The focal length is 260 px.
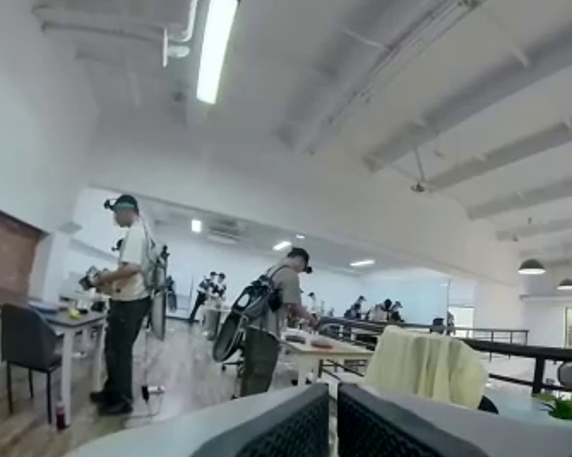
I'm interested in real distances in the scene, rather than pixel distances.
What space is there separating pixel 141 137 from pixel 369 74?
296.2cm

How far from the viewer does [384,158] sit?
399.1 cm

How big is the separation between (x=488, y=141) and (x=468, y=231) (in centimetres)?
275.3

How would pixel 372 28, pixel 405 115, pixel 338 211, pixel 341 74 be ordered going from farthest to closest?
pixel 338 211, pixel 405 115, pixel 341 74, pixel 372 28

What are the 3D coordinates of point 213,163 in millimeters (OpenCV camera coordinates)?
(-1024, -914, 3645)

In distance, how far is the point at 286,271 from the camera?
7.422 ft

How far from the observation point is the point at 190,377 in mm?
2891

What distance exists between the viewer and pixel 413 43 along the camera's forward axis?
185.8cm

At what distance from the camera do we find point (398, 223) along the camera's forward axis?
4.516m

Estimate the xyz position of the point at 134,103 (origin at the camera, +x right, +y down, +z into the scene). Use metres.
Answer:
(-2.059, -1.692, 3.231)

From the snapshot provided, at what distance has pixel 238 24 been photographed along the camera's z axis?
2182 millimetres

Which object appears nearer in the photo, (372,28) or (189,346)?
(372,28)

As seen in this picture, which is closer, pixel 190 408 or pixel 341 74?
pixel 190 408

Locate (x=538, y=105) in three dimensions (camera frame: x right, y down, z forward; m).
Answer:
(3.092, -1.712, 2.248)

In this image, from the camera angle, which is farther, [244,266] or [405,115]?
[244,266]

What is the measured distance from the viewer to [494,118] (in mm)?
2777

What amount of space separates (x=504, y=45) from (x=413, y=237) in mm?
3516

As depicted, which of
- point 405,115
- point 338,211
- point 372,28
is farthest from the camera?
point 338,211

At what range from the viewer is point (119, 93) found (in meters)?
3.019

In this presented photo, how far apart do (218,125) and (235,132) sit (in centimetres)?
26.6

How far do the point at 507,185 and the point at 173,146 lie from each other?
5.833 metres

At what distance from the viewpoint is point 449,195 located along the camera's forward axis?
4.970 m

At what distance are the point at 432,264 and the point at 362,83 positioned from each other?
3897mm
